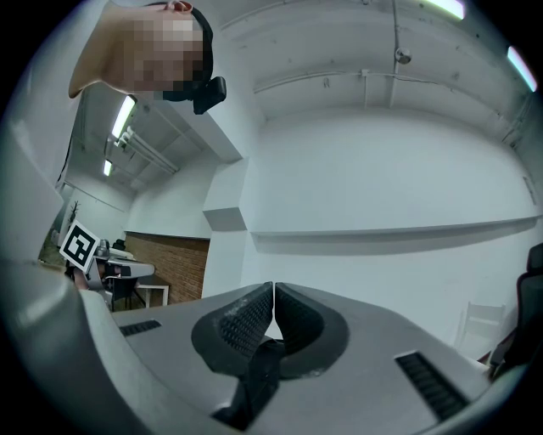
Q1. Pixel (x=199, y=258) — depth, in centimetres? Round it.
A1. Approx. 150 cm.

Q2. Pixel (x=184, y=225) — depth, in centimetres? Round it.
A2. Approx. 163 cm.

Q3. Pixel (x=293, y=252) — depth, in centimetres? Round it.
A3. Approx. 104 cm.

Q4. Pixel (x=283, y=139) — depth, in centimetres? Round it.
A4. Approx. 141 cm.

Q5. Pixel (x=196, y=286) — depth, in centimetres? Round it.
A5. Approx. 138 cm.

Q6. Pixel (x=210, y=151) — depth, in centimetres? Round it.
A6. Approx. 217 cm.

